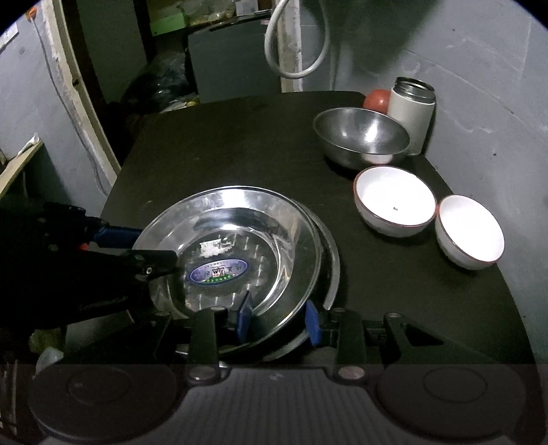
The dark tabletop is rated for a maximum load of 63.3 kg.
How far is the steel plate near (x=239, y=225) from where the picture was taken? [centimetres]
21

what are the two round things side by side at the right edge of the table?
small white bowls or cups

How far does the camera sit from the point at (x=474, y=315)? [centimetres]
18

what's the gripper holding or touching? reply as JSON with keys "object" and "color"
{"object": "metal bowl", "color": "silver"}

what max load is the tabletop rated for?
63.3 kg

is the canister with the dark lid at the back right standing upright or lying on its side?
standing upright

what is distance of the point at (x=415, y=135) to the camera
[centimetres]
31

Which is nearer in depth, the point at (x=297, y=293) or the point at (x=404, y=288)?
point at (x=297, y=293)

